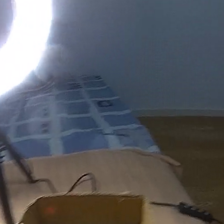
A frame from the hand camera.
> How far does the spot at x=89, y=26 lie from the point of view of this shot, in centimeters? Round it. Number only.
161
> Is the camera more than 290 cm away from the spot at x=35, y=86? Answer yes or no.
no
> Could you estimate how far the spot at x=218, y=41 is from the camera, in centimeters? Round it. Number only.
178
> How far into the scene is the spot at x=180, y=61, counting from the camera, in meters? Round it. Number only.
1.79
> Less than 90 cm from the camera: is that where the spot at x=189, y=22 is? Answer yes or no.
no
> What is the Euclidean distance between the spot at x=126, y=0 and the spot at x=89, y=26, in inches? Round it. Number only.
12
